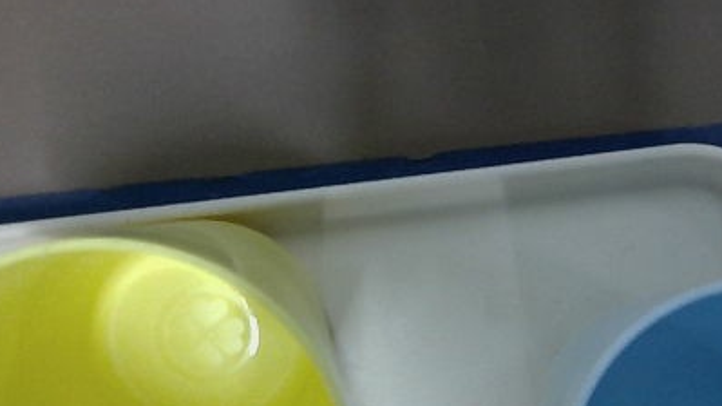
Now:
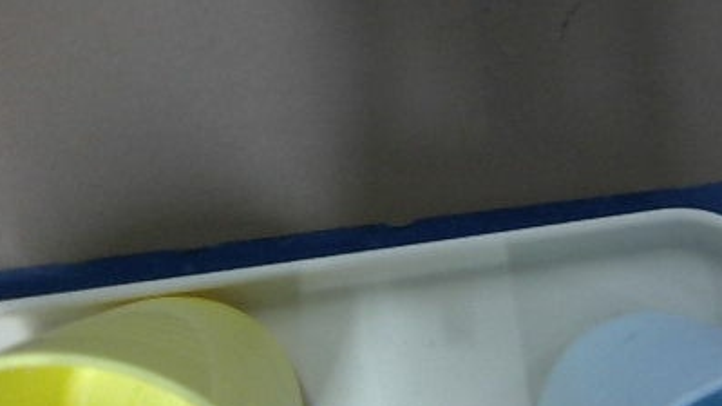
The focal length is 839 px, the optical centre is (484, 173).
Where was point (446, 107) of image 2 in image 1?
[467, 43]
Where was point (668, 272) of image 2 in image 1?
[680, 208]
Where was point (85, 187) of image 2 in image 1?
[117, 113]
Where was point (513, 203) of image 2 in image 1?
[530, 138]
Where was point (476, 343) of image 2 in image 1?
[493, 273]
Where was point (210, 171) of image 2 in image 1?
[238, 100]
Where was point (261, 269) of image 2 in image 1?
[287, 196]
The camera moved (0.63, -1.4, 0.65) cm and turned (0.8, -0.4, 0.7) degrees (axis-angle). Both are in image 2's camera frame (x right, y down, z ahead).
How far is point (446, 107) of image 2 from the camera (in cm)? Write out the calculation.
Same point in image 1: (467, 43)
Lens distortion: small
With the camera's turn undone = (467, 43) rotated by (-0.8, 0.4, -0.7) degrees = (471, 55)
Disparity in y = 55 − 107 = -52 px
Pixels from centre = 55 − 173 = -118 px
Depth = (focal length × move down − pixels from centre × move ahead) / disparity = (839 × (-1.4) − (-118) × 0.65) / (-52) = (-1174.6 − (-76.7)) / (-52) = -1097.9 / (-52) = 21.1 cm
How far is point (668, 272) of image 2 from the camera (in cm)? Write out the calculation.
Same point in image 1: (680, 208)
Lens distortion: small
With the camera's turn undone = (680, 208) rotated by (-0.8, 0.4, -0.7) degrees = (687, 217)
Disparity in y = 217 − 272 = -55 px
Pixels from centre = 217 − 173 = 44 px
Depth = (focal length × move down − pixels from centre × move ahead) / disparity = (839 × (-1.4) − 44 × 0.65) / (-55) = (-1174.6 − 28.6) / (-55) = -1203.2 / (-55) = 21.9 cm
